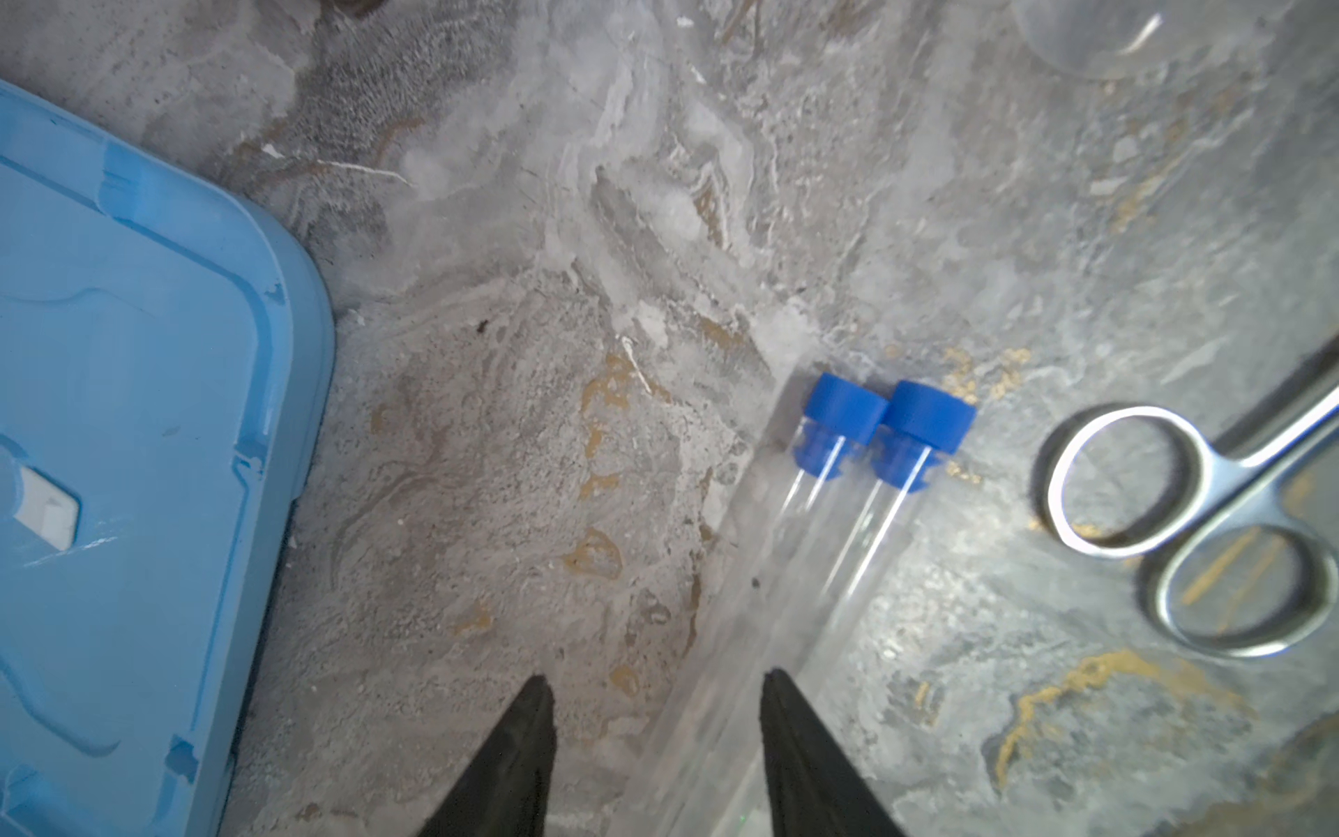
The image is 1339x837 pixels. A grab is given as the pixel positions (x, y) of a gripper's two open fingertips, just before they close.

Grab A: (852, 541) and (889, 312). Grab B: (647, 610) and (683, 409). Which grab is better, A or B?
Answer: A

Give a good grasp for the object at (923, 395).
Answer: [[852, 527], [891, 326]]

